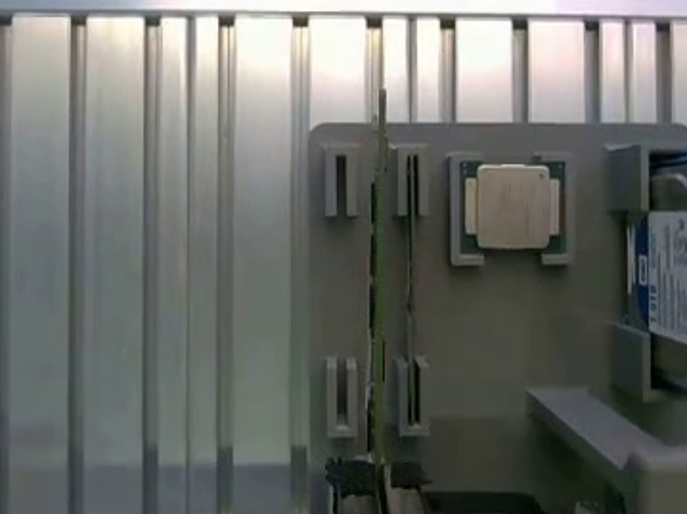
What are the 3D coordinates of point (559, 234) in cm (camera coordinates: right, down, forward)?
(11.3, -1.2, 39.3)

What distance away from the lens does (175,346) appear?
405 mm

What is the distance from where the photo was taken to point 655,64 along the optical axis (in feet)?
1.349

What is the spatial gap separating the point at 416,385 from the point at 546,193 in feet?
0.389

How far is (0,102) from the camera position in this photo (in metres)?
0.398

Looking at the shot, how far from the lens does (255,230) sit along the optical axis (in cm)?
40.4

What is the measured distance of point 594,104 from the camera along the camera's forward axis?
410 millimetres

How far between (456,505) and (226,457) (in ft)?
0.405

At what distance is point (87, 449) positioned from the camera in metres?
0.407

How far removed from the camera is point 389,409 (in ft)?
1.303

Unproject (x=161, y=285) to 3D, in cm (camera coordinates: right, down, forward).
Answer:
(-9.7, 1.5, 40.4)

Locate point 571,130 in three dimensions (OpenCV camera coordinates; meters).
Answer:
(0.122, -0.068, 0.401)

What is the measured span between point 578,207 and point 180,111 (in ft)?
0.718

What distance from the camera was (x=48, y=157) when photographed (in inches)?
15.66

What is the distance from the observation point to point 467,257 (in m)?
0.389

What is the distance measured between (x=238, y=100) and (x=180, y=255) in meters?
0.089

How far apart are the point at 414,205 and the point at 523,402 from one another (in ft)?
0.403
